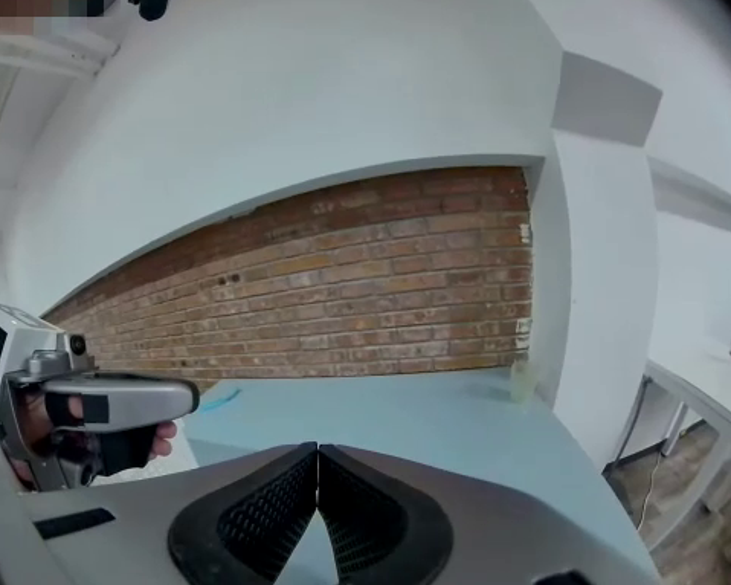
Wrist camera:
Q1. which one closer to camera, the spot at pixel 141,278 or the spot at pixel 189,458?
A1. Of the spot at pixel 189,458 and the spot at pixel 141,278, the one nearer the lens is the spot at pixel 189,458.

Q2. Distance of the spot at pixel 350,440 from the lens?
A2. The estimated depth of the spot at pixel 350,440 from the camera is 49.0cm.

Q3. How long would a straight line from the spot at pixel 261,509 to the spot at pixel 438,269 be?
A3. The actual distance between the spot at pixel 261,509 and the spot at pixel 438,269 is close to 76.9cm.

Q4. Would the spot at pixel 299,390 be more than 50cm from the camera in this shot?
A4. yes

Q5. By how much does the camera's distance to the spot at pixel 438,269 exceed its distance to the spot at pixel 431,411?
A5. Measured from the camera, the spot at pixel 438,269 sits behind the spot at pixel 431,411 by 17.1cm.

Q6. distance from camera to the spot at pixel 261,509?
A6. Measured from the camera, the spot at pixel 261,509 is 5.0cm away.

Q7. Judging from the image, how far is the spot at pixel 350,440 from the spot at pixel 431,411?
A7. The straight-line distance between the spot at pixel 350,440 and the spot at pixel 431,411 is 24.0cm.

Q8. Roughly how far is the spot at pixel 189,458 from the spot at pixel 141,278 in the actual scene?
A8. A string stretched from the spot at pixel 189,458 to the spot at pixel 141,278 would measure 105.0cm.

